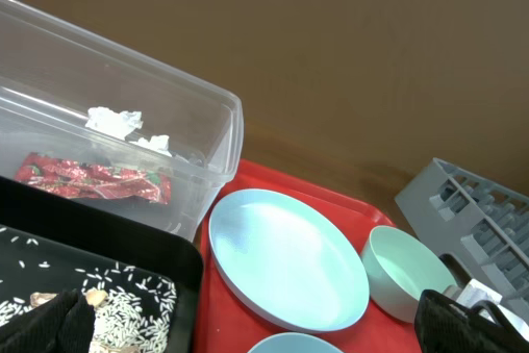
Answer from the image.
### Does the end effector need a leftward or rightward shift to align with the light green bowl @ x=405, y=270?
right

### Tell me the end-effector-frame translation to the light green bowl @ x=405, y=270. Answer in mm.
194 millimetres right, 212 millimetres down, 272 millimetres forward

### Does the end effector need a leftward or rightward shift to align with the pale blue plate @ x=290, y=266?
right

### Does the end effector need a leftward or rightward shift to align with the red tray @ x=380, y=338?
right

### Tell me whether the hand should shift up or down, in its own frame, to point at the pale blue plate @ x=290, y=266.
down

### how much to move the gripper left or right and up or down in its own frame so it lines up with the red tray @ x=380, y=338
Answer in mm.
127 millimetres right, 212 millimetres down

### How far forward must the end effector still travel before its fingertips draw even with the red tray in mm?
166 millimetres

